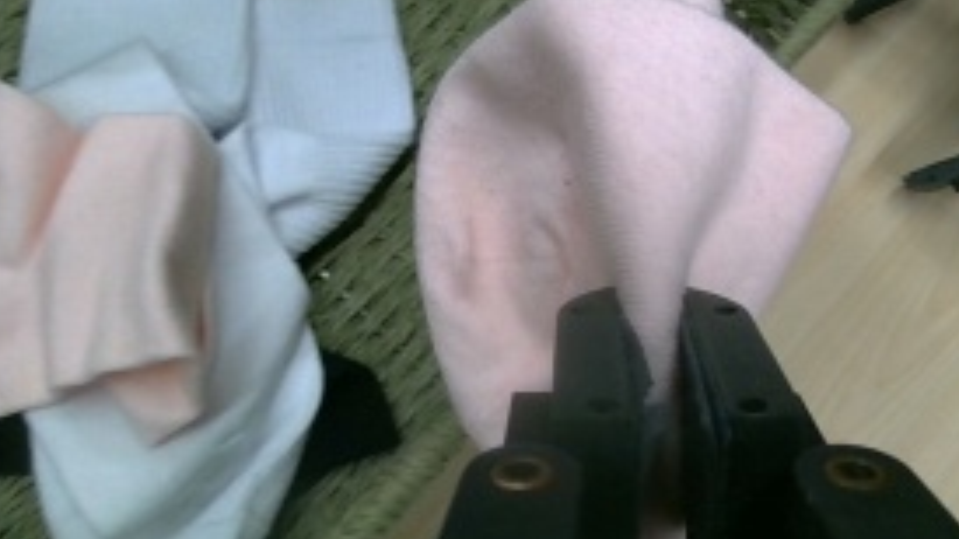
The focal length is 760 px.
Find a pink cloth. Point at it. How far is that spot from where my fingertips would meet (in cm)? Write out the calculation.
Where the fingertips would meet: at (639, 355), depth: about 11.4 cm
Pink cloth: at (29, 225), depth: about 20.9 cm
Forward = object depth - fingertip depth = 20.9 - 11.4 = 9.5 cm
Right of the fingertips: about -16.1 cm
Down from the fingertips: about -2.9 cm
Distance = sqrt(forward^2 + right^2 + down^2) = sqrt(9.5^2 + (-16.1)^2 + (-2.9)^2) = 18.9 cm
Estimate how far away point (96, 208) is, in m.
0.21
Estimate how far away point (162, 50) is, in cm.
24.9
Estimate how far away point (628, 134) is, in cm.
10.9
